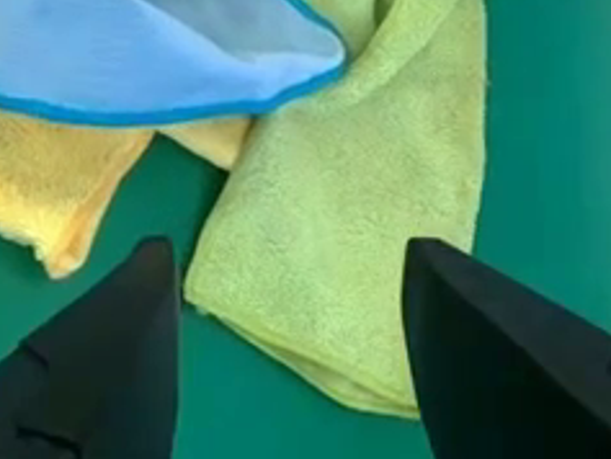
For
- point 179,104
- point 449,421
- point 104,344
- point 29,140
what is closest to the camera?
point 104,344

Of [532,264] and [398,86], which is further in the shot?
[532,264]

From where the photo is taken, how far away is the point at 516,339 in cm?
7.8

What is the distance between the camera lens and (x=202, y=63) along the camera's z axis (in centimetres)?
28.4

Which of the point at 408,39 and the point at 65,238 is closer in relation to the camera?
the point at 65,238

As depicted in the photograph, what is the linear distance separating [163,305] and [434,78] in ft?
1.166

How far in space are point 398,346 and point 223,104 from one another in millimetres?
167

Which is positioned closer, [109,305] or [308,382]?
[109,305]

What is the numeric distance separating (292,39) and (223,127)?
0.168 ft

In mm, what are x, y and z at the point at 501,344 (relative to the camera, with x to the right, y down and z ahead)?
(18, 10, 81)

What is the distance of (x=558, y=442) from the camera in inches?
2.85

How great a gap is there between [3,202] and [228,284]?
105 mm

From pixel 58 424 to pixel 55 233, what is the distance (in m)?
0.262

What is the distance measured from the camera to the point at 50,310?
33.7cm

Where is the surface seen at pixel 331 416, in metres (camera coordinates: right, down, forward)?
(0.010, 0.086, 0.402)

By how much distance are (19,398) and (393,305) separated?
13.88 inches

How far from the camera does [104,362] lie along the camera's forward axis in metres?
0.070

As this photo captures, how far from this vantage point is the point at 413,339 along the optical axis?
0.104m

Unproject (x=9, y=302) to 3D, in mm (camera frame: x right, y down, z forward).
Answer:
(-120, 30, 328)

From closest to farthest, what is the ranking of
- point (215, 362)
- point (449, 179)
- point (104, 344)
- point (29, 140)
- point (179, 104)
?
point (104, 344)
point (179, 104)
point (29, 140)
point (215, 362)
point (449, 179)

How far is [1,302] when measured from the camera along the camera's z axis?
327 millimetres

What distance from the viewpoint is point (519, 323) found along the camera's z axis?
0.081 metres

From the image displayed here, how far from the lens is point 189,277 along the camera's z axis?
36.3 cm
